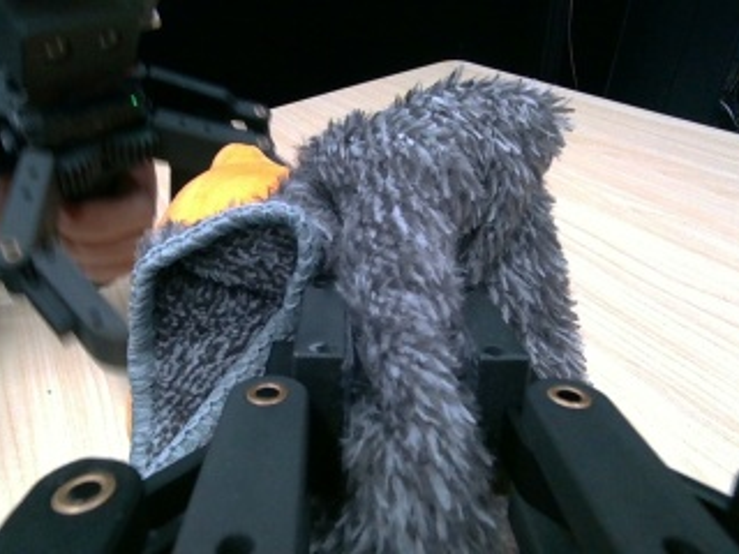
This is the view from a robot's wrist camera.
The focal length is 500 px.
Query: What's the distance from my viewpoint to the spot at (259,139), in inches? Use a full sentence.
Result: The distance from the camera to the spot at (259,139) is 8.5 inches.
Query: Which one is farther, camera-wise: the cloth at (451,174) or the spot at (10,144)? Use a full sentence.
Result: Of the cloth at (451,174) and the spot at (10,144), the more distant from the viewpoint is the spot at (10,144).
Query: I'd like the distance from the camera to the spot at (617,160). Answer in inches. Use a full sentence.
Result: The z-distance from the camera to the spot at (617,160) is 17.1 inches.
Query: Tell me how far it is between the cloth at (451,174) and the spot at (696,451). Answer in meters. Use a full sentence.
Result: The cloth at (451,174) and the spot at (696,451) sit about 0.200 meters from each other.
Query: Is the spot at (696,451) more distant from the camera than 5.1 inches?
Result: Yes
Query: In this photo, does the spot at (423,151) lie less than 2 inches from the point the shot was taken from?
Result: No
